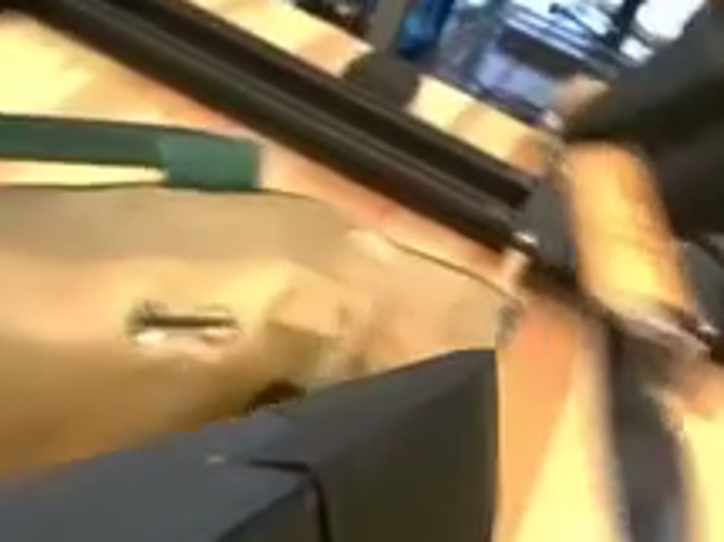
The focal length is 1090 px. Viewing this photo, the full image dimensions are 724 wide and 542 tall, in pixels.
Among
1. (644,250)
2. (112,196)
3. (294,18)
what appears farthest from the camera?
(294,18)

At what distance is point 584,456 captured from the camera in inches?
18.89

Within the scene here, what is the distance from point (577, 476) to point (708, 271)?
0.192m

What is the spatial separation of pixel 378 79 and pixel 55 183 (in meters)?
0.450

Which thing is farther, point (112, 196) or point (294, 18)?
point (294, 18)

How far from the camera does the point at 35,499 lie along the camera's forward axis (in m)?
0.063

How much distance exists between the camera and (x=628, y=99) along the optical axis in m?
0.209

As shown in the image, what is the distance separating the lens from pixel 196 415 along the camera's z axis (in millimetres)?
292

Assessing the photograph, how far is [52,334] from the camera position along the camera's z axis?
0.266 m

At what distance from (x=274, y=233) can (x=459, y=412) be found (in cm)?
20.2

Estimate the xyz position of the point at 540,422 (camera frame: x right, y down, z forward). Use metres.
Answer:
(0.081, 0.068, 0.490)

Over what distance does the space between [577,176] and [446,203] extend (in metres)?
0.388

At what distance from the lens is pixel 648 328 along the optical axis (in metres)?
0.172

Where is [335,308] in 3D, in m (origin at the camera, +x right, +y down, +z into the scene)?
(-0.006, 0.010, 0.299)

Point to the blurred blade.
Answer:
(658,540)

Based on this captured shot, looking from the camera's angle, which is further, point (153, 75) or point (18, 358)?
point (153, 75)

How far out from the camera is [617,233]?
0.193 m

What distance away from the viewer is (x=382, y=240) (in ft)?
0.948
